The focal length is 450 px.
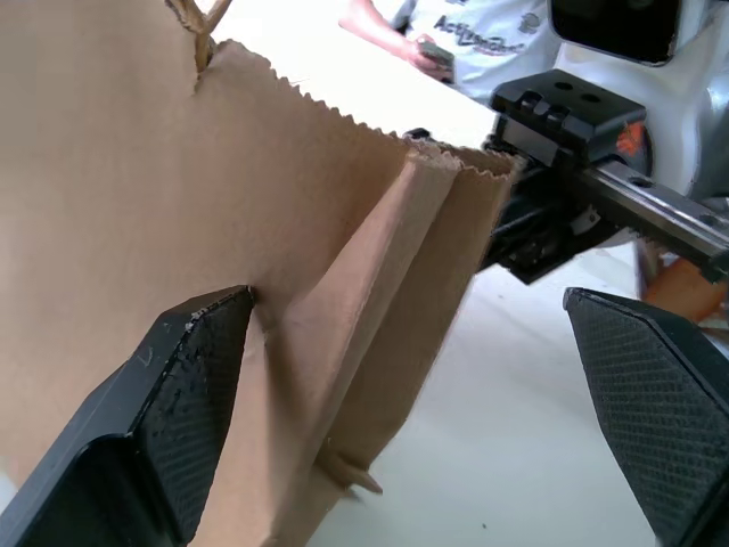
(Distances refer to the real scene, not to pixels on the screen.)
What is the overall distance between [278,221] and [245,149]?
0.053ft

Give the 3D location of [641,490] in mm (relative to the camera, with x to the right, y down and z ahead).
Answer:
(45, 35, 73)

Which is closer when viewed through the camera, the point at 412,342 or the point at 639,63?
the point at 412,342

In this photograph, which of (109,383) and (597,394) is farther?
(597,394)

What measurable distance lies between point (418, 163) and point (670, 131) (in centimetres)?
12.3

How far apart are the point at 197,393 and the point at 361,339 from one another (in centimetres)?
3.0

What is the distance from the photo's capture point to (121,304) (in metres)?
0.109

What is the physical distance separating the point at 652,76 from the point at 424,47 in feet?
2.570

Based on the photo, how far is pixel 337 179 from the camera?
0.084 meters

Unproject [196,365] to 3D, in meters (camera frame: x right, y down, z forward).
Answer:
(-0.026, 0.014, 0.069)

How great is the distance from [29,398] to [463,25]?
0.986 metres

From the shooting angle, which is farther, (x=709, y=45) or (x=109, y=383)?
(x=709, y=45)

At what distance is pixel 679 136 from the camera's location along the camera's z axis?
5.73 inches

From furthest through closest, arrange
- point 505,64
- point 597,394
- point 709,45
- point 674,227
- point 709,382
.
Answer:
1. point 505,64
2. point 709,45
3. point 674,227
4. point 597,394
5. point 709,382

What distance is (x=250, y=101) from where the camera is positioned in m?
0.088

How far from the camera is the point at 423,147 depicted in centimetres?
7.2

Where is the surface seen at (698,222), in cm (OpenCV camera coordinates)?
(8.3, -1.3, 11.0)

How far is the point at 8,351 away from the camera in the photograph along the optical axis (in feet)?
0.398

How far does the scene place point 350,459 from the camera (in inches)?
4.72

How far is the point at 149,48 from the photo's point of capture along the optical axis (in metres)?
0.092

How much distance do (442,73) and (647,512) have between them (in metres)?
0.900

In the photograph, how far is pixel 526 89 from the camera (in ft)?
0.435

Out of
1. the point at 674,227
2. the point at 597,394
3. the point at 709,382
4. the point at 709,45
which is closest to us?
the point at 709,382
